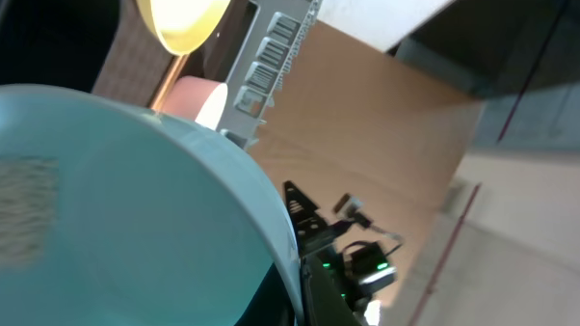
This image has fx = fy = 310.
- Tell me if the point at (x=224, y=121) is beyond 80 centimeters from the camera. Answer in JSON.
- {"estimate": false}
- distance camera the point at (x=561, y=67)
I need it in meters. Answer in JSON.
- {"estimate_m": 2.140}
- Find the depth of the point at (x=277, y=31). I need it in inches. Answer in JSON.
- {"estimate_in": 18.1}
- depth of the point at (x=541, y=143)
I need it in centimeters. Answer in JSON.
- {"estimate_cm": 222.6}
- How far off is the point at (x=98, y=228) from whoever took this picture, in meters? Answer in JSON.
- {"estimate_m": 0.129}
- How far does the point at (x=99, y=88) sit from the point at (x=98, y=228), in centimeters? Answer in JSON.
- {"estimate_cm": 14.1}
